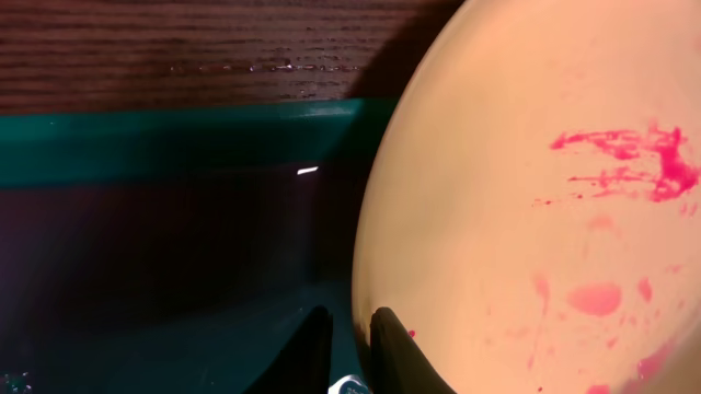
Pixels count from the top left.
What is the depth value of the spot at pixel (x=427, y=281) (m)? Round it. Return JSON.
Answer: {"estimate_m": 0.10}
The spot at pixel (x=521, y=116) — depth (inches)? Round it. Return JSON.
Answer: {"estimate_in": 4}
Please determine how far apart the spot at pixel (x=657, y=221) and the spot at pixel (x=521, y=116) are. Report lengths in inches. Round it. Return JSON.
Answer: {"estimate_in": 3}
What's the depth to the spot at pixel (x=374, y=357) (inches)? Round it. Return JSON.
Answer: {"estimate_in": 3}
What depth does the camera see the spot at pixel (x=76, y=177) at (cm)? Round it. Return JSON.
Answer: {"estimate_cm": 9}
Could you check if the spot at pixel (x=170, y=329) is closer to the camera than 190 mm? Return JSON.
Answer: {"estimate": true}
